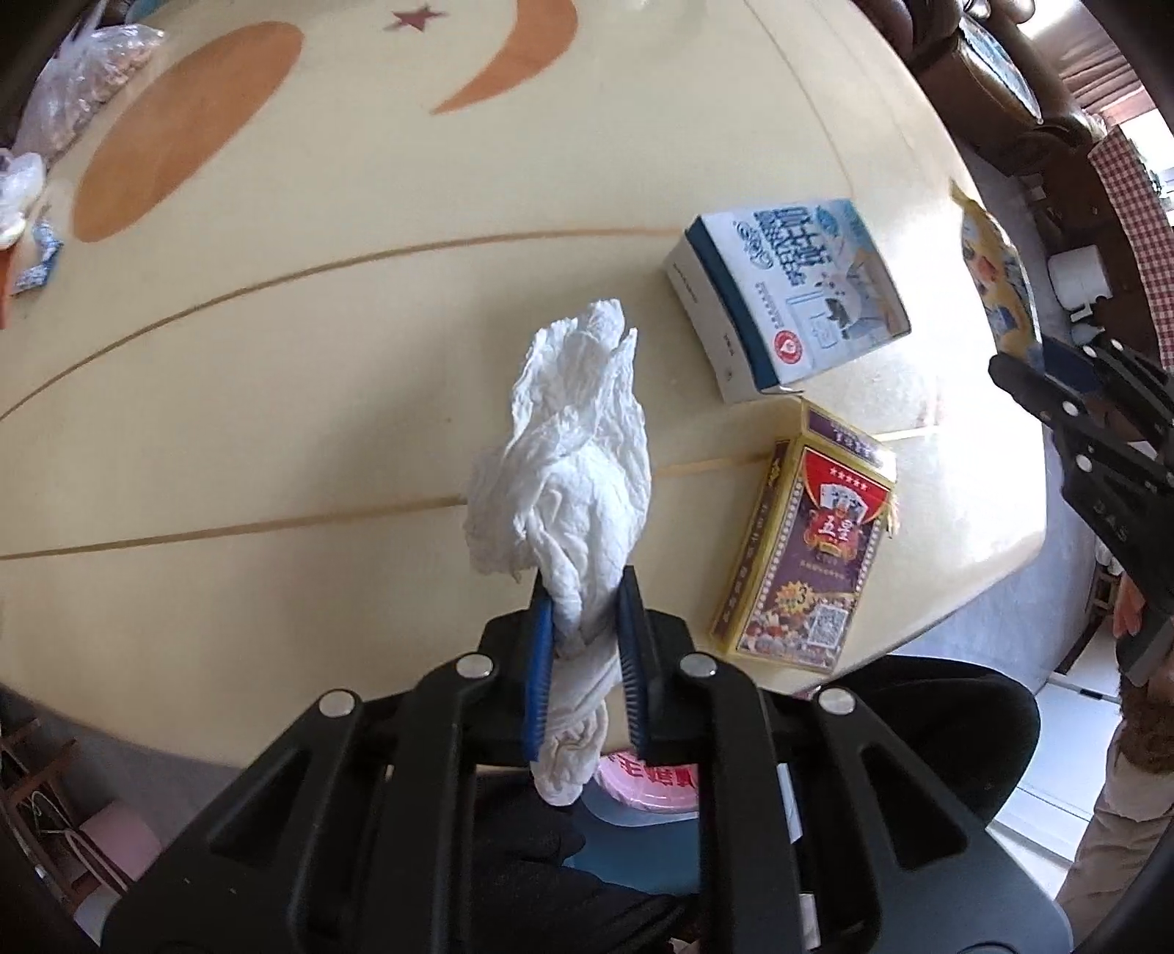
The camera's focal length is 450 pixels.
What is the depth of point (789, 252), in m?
0.134
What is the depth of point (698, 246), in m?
0.140
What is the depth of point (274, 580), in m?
0.145
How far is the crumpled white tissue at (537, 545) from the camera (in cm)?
12.5
